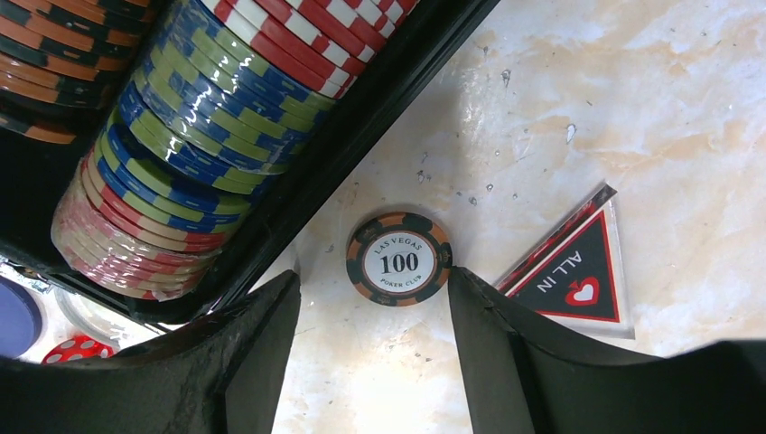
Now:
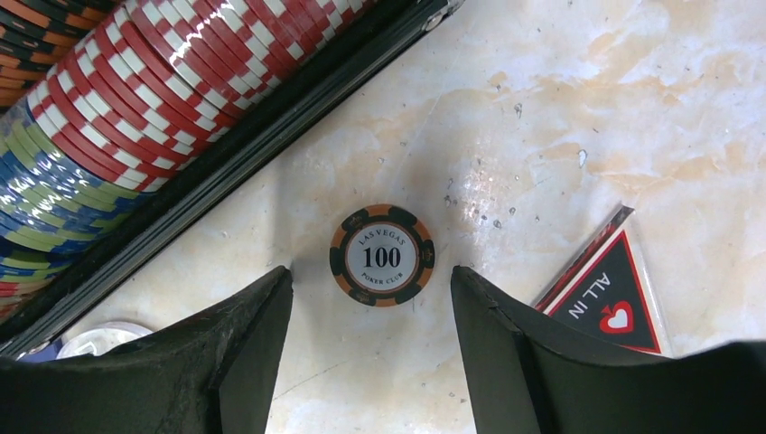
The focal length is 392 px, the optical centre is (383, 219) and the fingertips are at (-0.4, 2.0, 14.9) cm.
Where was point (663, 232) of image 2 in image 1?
[641, 211]
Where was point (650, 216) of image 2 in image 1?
[632, 195]
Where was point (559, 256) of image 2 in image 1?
[534, 233]
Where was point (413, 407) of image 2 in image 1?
[380, 365]
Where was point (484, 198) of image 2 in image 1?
[461, 174]
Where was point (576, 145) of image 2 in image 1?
[566, 118]
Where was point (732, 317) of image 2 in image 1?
[692, 289]
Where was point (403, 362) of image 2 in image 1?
[371, 327]
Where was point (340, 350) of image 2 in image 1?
[308, 317]
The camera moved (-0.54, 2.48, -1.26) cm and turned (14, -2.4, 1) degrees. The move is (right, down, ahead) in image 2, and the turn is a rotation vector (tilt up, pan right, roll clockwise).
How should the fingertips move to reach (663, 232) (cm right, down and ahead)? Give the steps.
In image 1: (641, 211)
Lens distortion: small
With the camera's turn undone = (641, 211) rotated by (-14, 2.4, -1) degrees = (673, 305)
Shift in y = 305 − 232 = 73 px
Pixels from centre = 305 − 219 = 86 px
Depth = (focal length × move down − pixels from centre × move ahead) / shift = (392 × 2.48 − 86 × (-1.26)) / 73 = (972.16 − (-108.36)) / 73 = 1080.52 / 73 = 14.8 cm
Right of the camera = (x − centre x) × depth / focal length = (663 − 383) × 14.8 / 392 = 10.6 cm
Down from the camera = (y − centre y) × depth / focal length = (232 − 219) × 14.8 / 392 = 0.5 cm
From the fingertips = (right, down, depth) − fingertips = (10.6, 0.5, 14.8) − (-0.4, 2.0, 14.9) = (11.0, -1.5, -0.1) cm
Between the fingers? no
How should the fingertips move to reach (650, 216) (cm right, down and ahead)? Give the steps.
In image 1: (632, 195)
Lens distortion: small
With the camera's turn undone = (632, 195) rotated by (-14, 2.4, -1) degrees = (660, 288)
Shift in y = 288 − 216 = 72 px
Pixels from centre = 288 − 219 = 69 px
Depth = (focal length × move down − pixels from centre × move ahead) / shift = (392 × 2.48 − 69 × (-1.26)) / 72 = (972.16 − (-86.94)) / 72 = 1059.1 / 72 = 14.7 cm
Right of the camera ≈ 10.2 cm
Down from the camera ≈ -0.1 cm
From the fingertips = (right, down, depth) − fingertips = (10.2, -0.1, 14.7) − (-0.4, 2.0, 14.9) = (10.6, -2.1, -0.2) cm
Between the fingers? no
